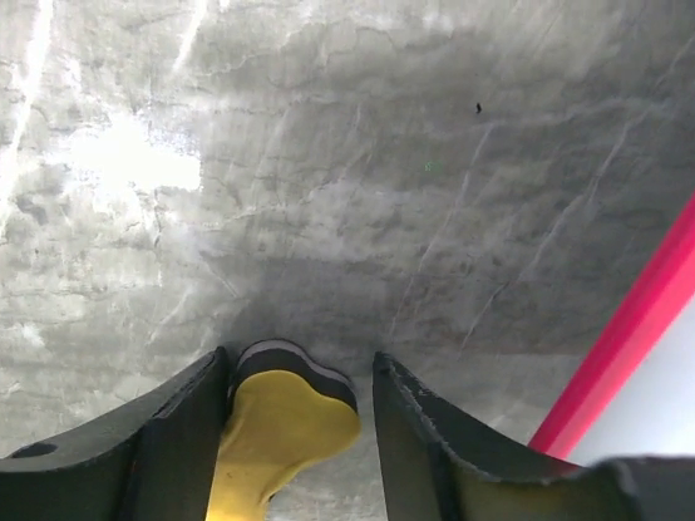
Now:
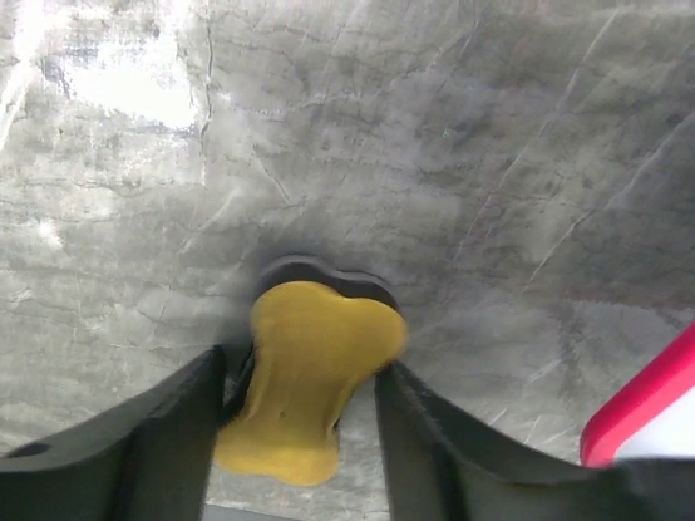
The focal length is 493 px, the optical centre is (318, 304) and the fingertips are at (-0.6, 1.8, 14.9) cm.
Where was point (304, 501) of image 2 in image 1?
out of view
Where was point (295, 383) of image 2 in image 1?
[251, 452]
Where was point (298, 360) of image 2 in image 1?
[262, 433]
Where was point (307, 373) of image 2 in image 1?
[266, 446]
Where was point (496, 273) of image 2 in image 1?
[429, 342]
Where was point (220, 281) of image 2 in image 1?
[184, 366]
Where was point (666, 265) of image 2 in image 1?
[584, 325]
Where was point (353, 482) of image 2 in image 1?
out of view
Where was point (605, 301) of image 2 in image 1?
[535, 360]
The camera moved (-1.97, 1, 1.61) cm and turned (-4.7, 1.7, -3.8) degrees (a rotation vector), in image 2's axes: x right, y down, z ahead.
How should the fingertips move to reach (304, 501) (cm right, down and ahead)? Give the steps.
Match in image 1: out of view, so can't triangulate
Depth by eye ≈ 18.9 cm
Right of the camera = (x - centre x) * depth / focal length = (304 - 318) * 18.9 / 493 = -0.5 cm
Down from the camera = (y - centre y) * depth / focal length = (501 - 304) * 18.9 / 493 = 7.6 cm
Offset = (right, down, depth) - fingertips = (-0.5, 7.6, 18.9) - (-0.6, 1.8, 14.9) = (0.1, 5.8, 4.0) cm
Would closing now pinch that exact spot? no
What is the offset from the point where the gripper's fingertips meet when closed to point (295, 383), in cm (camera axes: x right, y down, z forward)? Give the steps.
Match in image 1: (251, 452)
Lens distortion: small
With the camera's turn undone = (251, 452) rotated by (4.7, -1.7, 3.8) degrees = (229, 404)
Parallax in x = 229 - 295 = -66 px
Pixels from centre = 229 - 318 = -89 px
Depth = (focal length * move right - pixels from centre * move ahead) / parallax = (493 * (-1.97) - (-89) * 1.61) / (-66) = (-971.21 - (-143.29)) / (-66) = -827.92 / (-66) = 12.5 cm
Right of the camera = (x - centre x) * depth / focal length = (295 - 318) * 12.5 / 493 = -0.6 cm
Down from the camera = (y - centre y) * depth / focal length = (383 - 304) * 12.5 / 493 = 2.0 cm
Offset = (right, down, depth) - fingertips = (-0.6, 2.0, 12.5) - (-0.6, 1.8, 14.9) = (0.0, 0.2, -2.4) cm
Would closing now pinch that exact spot? maybe
